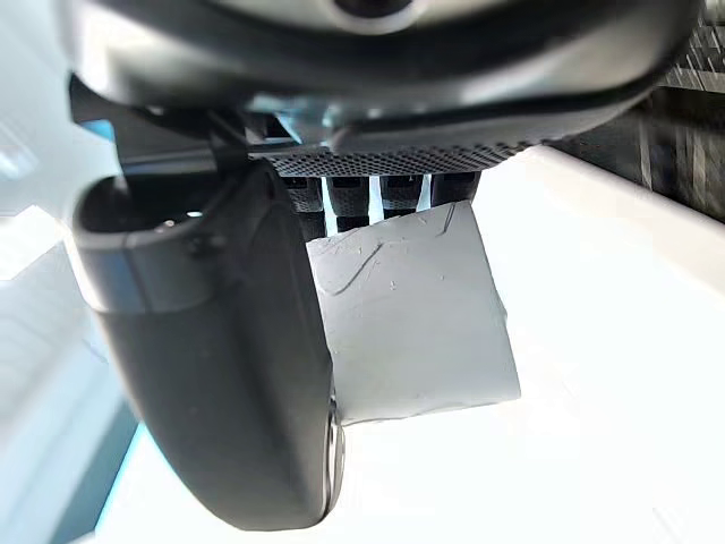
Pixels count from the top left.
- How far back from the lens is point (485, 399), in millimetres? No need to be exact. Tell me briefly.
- Measured from the camera, point (485, 399) is 96 mm away.
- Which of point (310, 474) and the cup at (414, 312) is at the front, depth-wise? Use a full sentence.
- Of point (310, 474) and the cup at (414, 312), the one in front from the camera's view is point (310, 474).
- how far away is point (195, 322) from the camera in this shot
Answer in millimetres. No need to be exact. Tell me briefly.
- Measured from the camera, point (195, 322) is 50 mm away.
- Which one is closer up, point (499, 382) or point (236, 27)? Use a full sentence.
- Of point (236, 27) and point (499, 382), the one nearer the lens is point (236, 27).
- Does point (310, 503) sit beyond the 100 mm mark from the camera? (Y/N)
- N.
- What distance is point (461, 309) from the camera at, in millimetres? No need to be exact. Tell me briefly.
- Point (461, 309) sits 101 mm from the camera.
